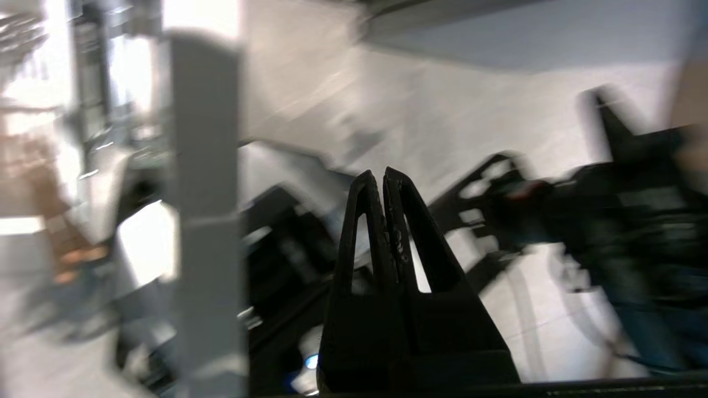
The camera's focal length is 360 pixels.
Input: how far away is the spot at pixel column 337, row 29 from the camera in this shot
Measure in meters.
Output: 0.91
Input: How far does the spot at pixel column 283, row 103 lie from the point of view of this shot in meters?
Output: 0.91
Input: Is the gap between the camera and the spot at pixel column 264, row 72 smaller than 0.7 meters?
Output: no
